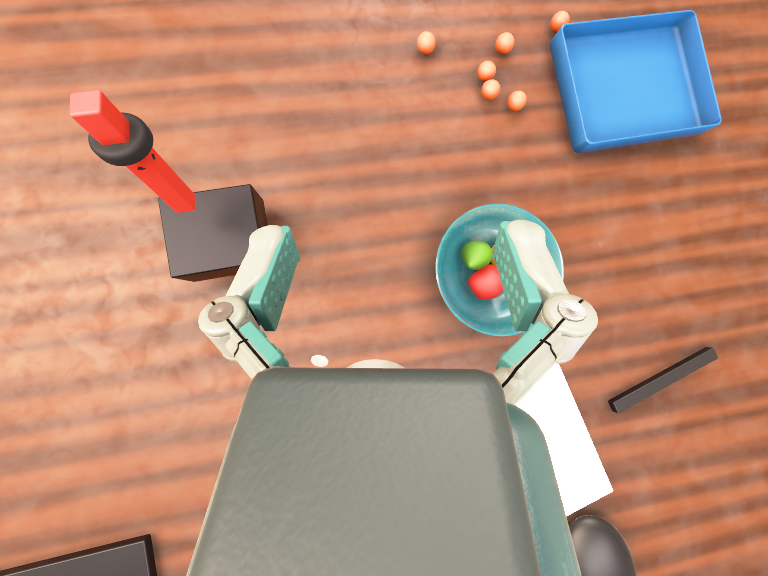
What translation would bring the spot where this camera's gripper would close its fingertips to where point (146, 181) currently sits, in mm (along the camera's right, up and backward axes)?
(-191, 67, -146)

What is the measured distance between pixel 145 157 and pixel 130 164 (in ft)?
0.047

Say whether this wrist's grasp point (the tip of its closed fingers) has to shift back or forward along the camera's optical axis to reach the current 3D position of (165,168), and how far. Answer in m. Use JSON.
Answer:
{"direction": "forward", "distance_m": 0.151}

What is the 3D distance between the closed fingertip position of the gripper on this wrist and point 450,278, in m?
0.352

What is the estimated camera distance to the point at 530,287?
92 millimetres

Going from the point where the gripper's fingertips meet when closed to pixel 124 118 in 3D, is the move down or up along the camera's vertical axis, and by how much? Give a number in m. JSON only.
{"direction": "up", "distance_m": 0.096}

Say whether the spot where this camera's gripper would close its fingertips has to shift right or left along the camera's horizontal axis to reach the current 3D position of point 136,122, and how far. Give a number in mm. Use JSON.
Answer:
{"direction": "left", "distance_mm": 173}

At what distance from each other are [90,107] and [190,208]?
115 mm

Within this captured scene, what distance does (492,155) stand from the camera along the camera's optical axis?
492 mm

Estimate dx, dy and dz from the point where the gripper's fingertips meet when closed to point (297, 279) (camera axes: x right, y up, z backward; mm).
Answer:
(-121, -6, -335)

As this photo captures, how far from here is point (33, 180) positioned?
0.430 meters

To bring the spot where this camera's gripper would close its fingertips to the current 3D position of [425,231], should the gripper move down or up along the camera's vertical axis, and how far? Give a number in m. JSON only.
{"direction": "up", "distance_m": 0.062}

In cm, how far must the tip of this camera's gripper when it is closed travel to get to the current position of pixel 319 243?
35.6

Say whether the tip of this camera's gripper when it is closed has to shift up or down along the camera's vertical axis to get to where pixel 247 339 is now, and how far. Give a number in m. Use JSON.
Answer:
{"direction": "down", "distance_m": 0.031}

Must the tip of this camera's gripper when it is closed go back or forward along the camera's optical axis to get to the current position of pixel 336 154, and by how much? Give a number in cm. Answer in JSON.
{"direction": "forward", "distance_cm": 35.1}

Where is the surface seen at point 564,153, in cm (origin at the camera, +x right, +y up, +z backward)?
(27.1, 20.2, -50.3)

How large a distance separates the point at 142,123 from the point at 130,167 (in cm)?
3.6

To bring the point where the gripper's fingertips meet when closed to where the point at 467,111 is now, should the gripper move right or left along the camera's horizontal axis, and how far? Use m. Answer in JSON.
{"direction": "right", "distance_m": 0.119}

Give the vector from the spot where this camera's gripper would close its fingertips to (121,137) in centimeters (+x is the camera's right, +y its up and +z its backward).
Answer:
(-17.6, 8.2, -10.2)

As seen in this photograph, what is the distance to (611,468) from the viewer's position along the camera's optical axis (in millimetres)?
479
